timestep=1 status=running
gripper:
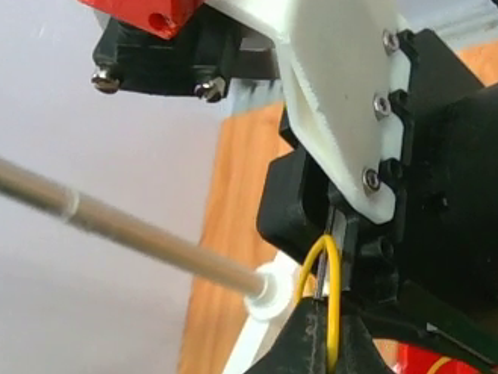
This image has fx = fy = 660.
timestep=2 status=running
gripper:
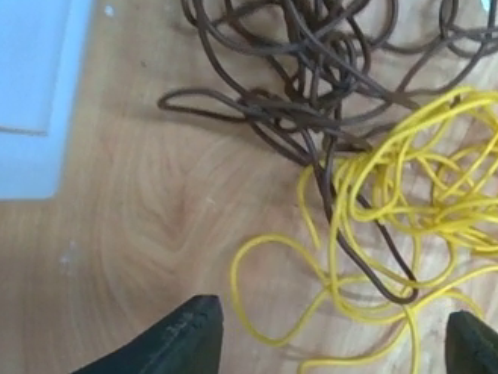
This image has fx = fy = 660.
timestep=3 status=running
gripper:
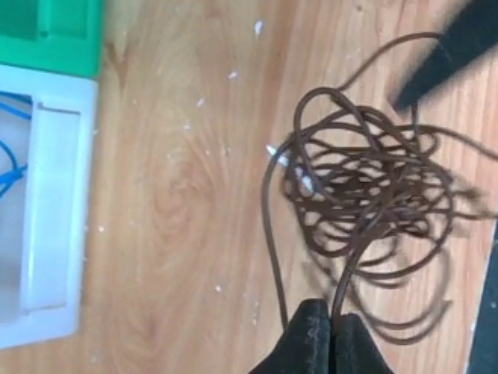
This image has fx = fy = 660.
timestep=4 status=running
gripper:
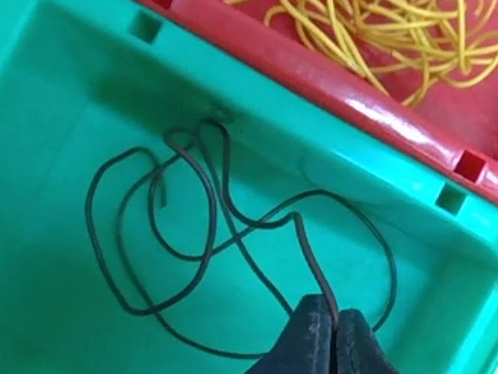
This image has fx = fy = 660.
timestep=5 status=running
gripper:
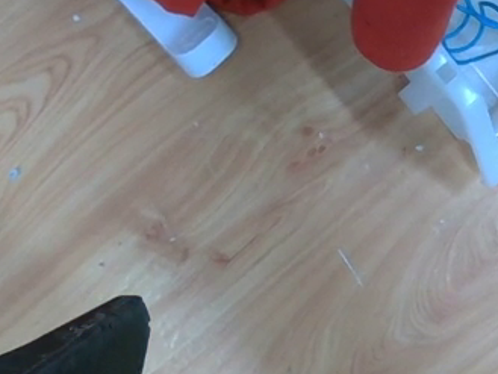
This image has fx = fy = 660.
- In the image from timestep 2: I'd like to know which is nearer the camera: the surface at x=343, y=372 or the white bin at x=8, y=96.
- The white bin at x=8, y=96
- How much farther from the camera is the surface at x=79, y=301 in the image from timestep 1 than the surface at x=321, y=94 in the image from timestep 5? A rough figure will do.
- 292 millimeters
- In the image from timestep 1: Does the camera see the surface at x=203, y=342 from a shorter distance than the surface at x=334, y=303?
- No
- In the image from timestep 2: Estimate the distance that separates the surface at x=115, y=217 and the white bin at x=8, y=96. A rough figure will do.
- 57 millimeters
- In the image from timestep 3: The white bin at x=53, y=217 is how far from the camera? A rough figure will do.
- 307 millimeters
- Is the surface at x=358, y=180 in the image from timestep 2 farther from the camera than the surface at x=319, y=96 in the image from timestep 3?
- No
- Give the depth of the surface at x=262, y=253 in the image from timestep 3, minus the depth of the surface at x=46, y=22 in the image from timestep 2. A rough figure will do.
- 193 millimeters
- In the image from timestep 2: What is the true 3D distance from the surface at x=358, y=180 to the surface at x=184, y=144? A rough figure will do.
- 52 millimeters
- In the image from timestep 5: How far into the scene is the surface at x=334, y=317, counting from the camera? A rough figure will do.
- 336 millimeters
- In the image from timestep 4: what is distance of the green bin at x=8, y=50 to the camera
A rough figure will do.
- 169 millimeters
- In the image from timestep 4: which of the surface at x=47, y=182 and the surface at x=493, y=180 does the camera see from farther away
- The surface at x=47, y=182
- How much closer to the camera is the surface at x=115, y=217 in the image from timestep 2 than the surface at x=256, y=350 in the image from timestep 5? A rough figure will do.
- 144 millimeters
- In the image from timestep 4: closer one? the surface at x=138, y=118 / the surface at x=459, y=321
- The surface at x=459, y=321
